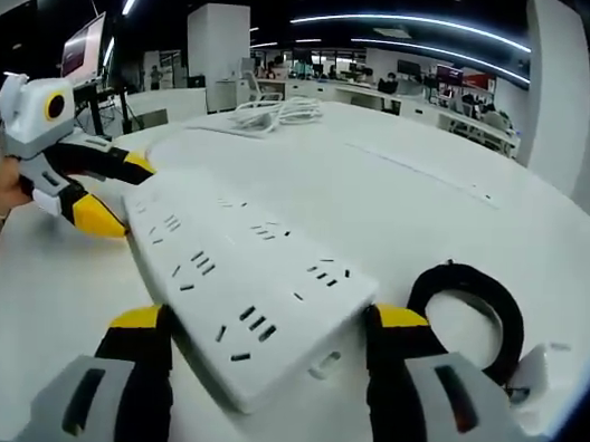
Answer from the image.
**Question:** Give me the depth of the desk at pixel [405, 204]. I need it in metres.
**Answer:** About 0.24 m from the camera.

**Question:** Give me the depth of the power strip at pixel [243, 281]. I need it in metres.
**Answer:** About 0.12 m from the camera.

**Question:** Give me the depth of the surface at [429, 121]. I need it in metres.
**Answer:** About 1.87 m from the camera.

